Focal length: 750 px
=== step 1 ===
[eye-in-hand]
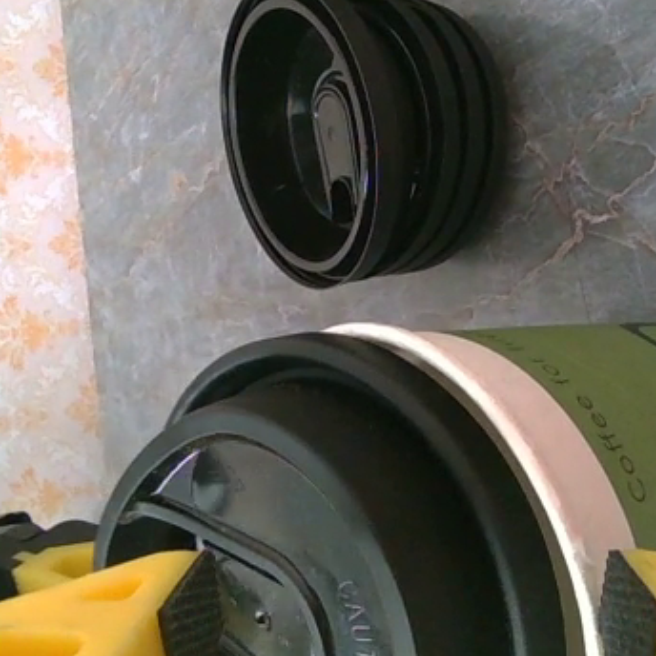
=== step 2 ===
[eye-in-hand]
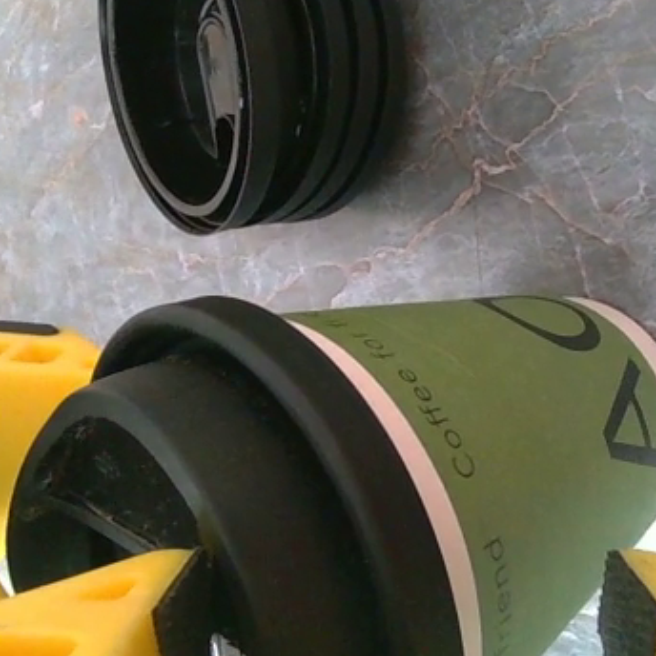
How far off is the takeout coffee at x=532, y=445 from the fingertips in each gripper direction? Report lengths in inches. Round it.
Right 1 inch, up 0 inches, forward 1 inch.
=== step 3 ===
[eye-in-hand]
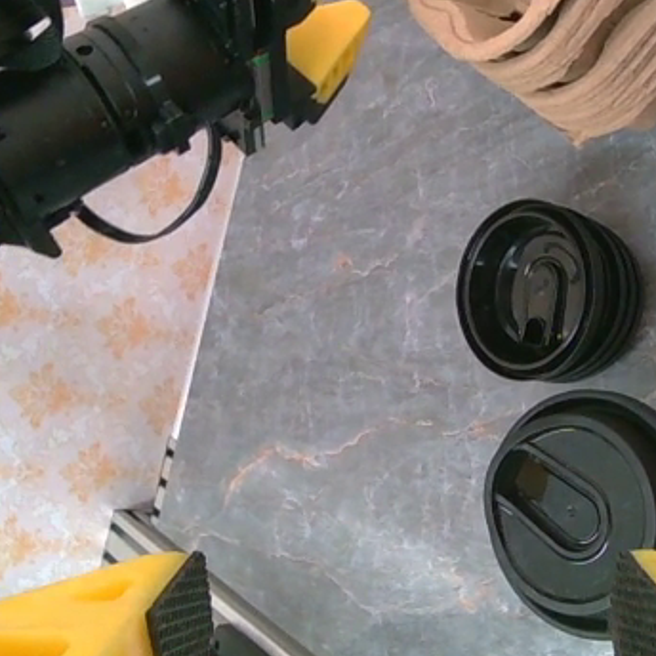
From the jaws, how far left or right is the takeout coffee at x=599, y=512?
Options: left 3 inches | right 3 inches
right 3 inches
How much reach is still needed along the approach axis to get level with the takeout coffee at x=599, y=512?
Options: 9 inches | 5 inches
5 inches
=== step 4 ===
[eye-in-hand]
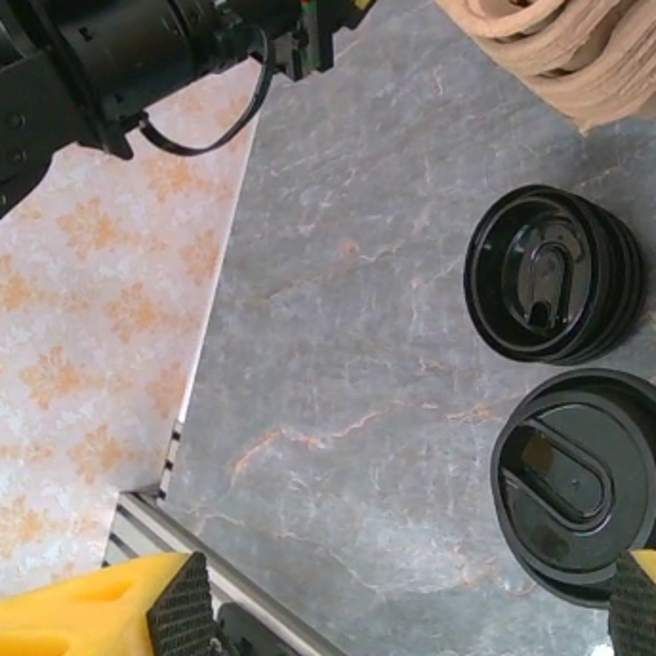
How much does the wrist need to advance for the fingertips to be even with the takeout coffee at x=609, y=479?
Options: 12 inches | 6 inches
6 inches
